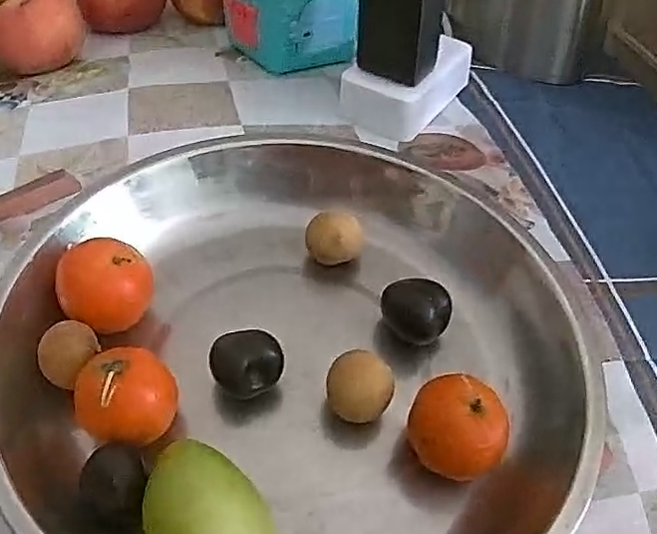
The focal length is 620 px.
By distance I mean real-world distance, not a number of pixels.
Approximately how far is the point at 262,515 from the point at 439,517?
2.74 inches

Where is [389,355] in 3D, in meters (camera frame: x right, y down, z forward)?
(0.025, 0.035, 0.246)

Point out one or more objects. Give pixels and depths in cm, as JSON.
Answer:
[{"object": "charger", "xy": [402, 13], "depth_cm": 31.8}, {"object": "green fruit", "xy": [209, 522], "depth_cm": 15.5}]

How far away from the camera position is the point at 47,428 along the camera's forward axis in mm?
197

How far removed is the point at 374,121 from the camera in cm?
36.0

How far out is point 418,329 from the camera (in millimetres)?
237

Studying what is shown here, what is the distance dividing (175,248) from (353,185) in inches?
3.49

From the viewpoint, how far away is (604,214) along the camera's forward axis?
338mm

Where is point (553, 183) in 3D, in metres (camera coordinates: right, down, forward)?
(0.136, -0.056, 0.350)

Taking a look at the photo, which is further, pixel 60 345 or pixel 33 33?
pixel 33 33

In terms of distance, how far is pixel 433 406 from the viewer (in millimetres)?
202

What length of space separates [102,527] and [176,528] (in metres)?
0.037

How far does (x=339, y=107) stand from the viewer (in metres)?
0.381

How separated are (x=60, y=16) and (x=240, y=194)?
0.223m

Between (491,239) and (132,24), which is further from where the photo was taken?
(132,24)

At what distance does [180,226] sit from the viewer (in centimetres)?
28.0

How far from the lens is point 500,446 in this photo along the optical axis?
197 mm

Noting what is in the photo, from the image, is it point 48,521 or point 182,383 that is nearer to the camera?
point 48,521
